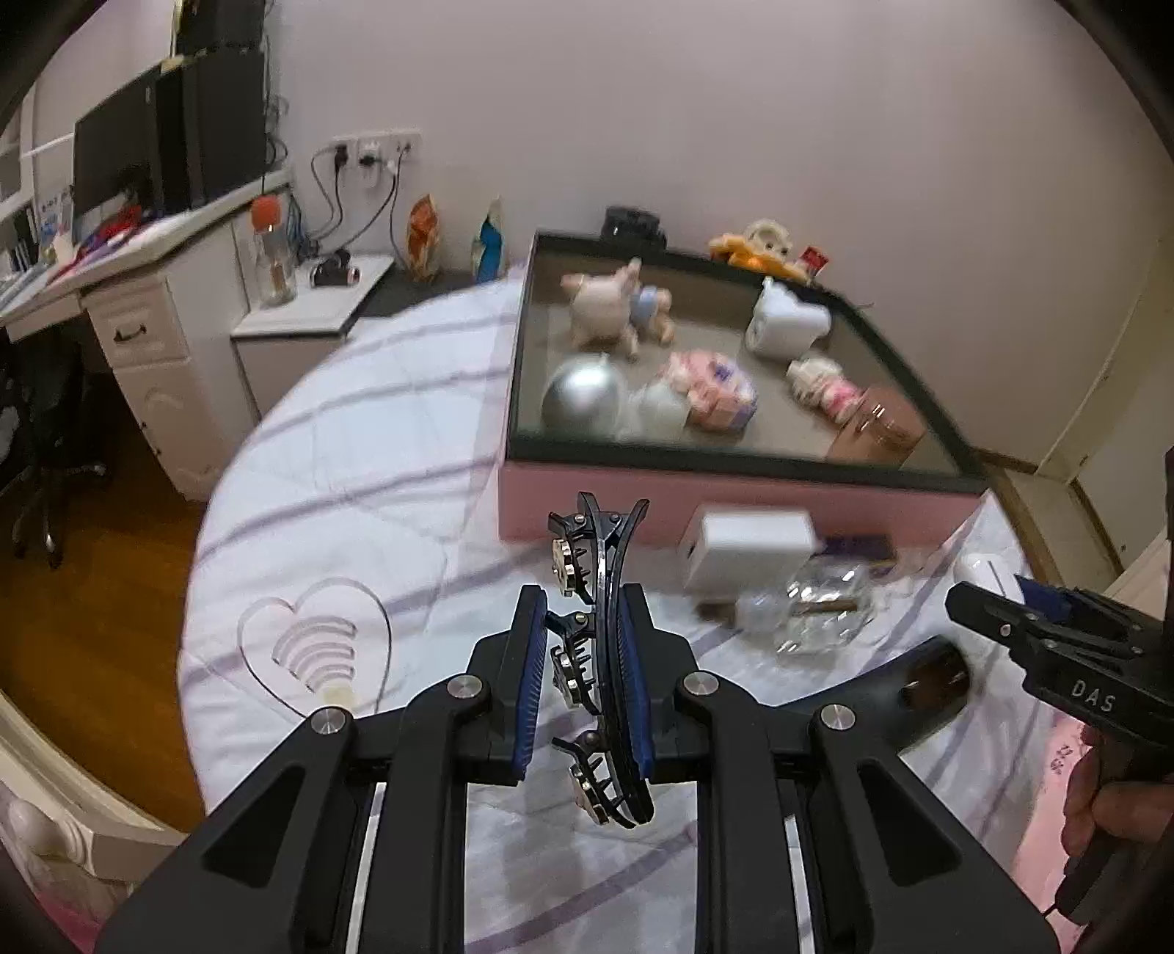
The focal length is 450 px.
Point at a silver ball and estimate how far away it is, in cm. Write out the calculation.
Location: (584, 401)
Edge pixels: (545, 394), (621, 399)
Apparent size = √((621 − 545)² + (399 − 394)²) = 76 px
Real size ≈ 3.4 cm
Depth = focal length × real size ÷ apparent size = 450 × 3.4 ÷ 76 = 20.1 cm
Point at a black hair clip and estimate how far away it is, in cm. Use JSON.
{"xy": [606, 580], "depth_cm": 11.4}
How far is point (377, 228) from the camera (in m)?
0.961
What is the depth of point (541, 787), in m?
0.123
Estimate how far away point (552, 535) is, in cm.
18.7
